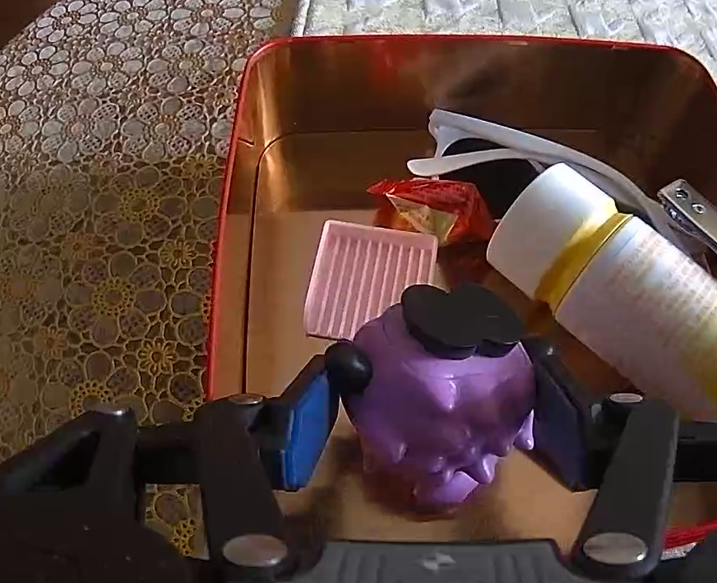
Q1. Say the depth of the pink ribbed soap-dish tray. Give it in m. No need to be exact. Answer in a sentence.
A1. That's 0.22 m.

Q2. Which one is more distant from the lens: the point at [364, 94] or the point at [473, 529]? Answer in a sentence.
A2. The point at [364, 94] is the farther one.

Q3. What is the depth value of the clipper (m)? No need to be exact. Answer in a sentence.
A3. It's about 0.20 m away.

Q4. camera to the point at [469, 513] distance pls
Give it in m. No need to be exact. Tell me briefly.
A4. Approximately 0.19 m.

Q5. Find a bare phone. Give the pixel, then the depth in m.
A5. I can't find the bare phone in this picture.

